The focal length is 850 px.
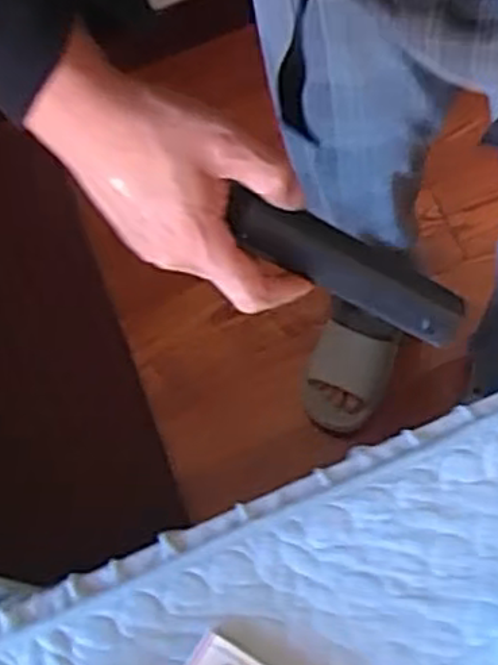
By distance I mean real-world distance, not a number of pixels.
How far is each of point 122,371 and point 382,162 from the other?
99.6cm

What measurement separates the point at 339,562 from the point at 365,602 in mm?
41

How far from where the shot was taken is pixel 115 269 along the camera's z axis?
1342 millimetres

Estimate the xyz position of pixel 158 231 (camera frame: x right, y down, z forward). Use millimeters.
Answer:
(-45, -51, 463)

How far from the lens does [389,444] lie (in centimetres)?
77.0

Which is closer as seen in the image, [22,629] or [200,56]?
[22,629]

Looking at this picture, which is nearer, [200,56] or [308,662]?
[308,662]

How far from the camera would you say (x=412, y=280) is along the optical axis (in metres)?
0.504

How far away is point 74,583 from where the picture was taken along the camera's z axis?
0.766m

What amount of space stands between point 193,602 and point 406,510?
8.04 inches

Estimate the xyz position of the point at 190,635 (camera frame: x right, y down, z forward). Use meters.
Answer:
(-0.050, 0.268, 0.745)

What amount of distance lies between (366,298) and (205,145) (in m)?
0.131

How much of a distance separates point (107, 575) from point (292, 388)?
0.609m

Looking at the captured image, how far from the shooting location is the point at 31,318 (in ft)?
5.040

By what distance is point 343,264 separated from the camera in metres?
0.494

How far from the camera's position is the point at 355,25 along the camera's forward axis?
26.00 inches

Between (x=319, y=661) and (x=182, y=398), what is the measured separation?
0.655 m

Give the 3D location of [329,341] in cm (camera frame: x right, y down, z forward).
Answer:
(12.1, 1.4, 124.8)

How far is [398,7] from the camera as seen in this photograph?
0.600 meters

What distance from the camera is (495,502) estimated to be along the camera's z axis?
28.72 inches
